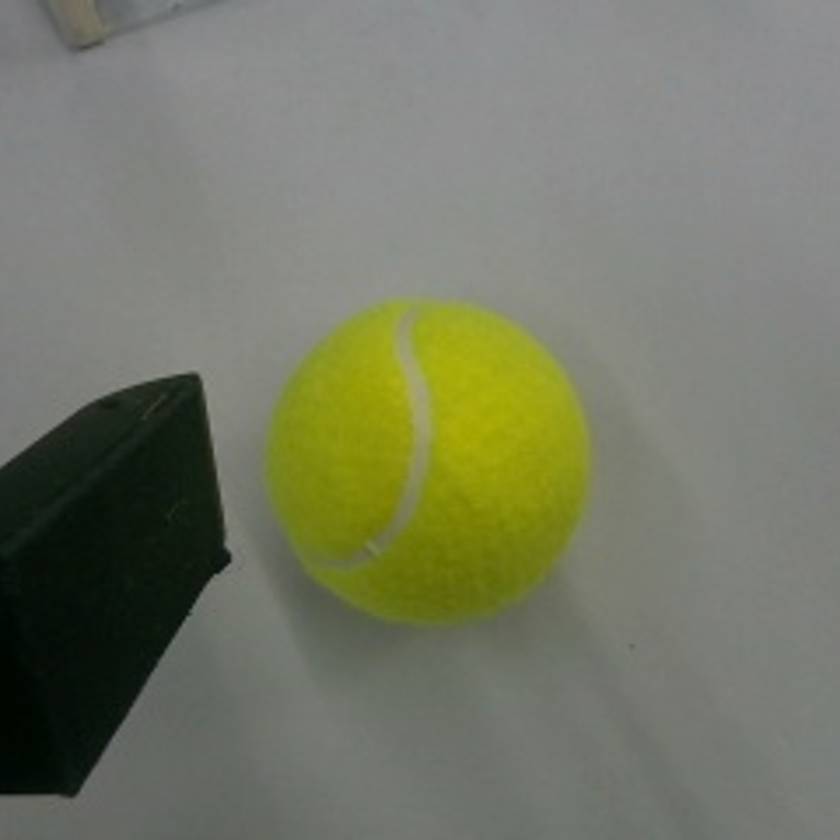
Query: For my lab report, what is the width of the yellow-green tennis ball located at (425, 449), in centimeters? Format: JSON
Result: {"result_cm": 6.1}
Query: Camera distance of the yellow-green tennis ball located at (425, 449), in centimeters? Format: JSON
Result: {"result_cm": 13.1}
